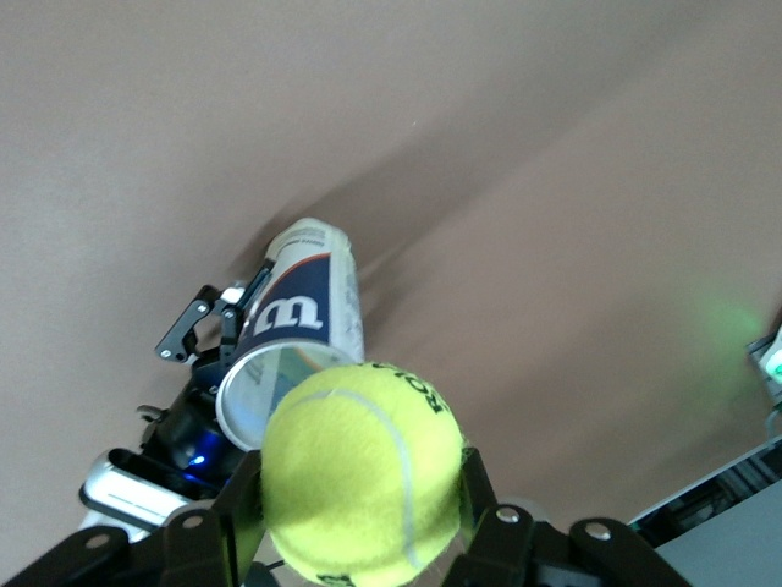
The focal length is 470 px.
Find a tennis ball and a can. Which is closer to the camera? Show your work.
Tennis ball: at (362, 451), depth ≈ 12.1 cm
Can: at (302, 329), depth ≈ 24.5 cm
Compare the depths: 12.1 < 24.5
Answer: tennis ball
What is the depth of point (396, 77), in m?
0.361
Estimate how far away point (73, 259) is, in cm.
39.6
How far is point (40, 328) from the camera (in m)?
0.423
